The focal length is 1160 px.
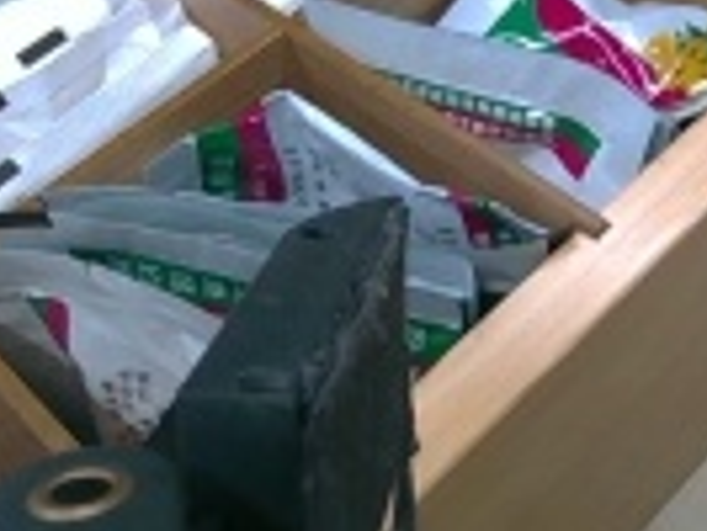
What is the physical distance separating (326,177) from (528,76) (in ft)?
0.117

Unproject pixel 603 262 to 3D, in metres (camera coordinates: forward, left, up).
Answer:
(0.155, -0.034, 0.000)

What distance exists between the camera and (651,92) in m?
0.191

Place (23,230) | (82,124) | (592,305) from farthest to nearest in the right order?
(82,124) > (23,230) > (592,305)

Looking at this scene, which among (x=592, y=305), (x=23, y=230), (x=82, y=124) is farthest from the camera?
(x=82, y=124)

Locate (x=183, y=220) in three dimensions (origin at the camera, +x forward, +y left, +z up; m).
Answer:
(0.175, 0.024, 0.007)

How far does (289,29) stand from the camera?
19.9 centimetres

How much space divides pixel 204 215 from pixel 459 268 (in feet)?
0.131

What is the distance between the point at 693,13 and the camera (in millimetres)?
202

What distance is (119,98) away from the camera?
200mm

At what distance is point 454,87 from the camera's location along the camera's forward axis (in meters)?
0.187

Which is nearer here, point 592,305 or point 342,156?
point 592,305

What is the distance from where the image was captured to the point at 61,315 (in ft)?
0.603

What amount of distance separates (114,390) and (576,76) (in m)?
0.085

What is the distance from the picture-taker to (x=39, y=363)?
19.1cm

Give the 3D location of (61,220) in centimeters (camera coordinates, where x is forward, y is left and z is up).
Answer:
(17.3, 4.0, 0.7)

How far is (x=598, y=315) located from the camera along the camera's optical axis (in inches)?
5.96

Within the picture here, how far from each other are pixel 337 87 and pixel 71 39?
67 mm

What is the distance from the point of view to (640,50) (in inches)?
7.83

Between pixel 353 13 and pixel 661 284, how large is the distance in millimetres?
69

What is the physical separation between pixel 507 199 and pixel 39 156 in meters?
0.076
